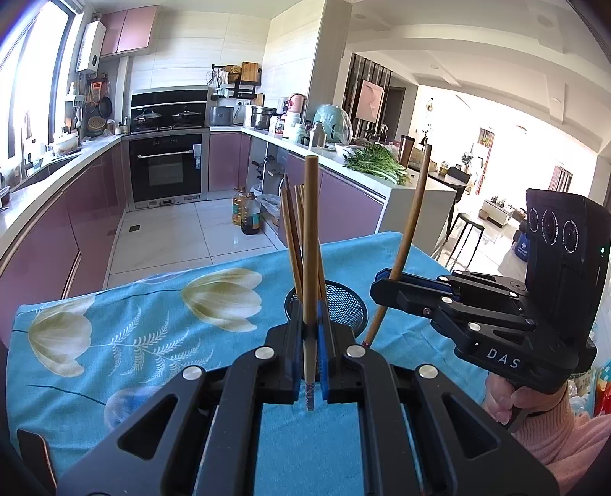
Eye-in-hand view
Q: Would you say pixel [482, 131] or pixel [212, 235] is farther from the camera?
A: I'd go with pixel [482, 131].
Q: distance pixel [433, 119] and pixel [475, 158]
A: It comes to 180 cm.
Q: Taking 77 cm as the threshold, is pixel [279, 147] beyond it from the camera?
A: yes
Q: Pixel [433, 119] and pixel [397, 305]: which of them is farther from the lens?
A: That would be pixel [433, 119].
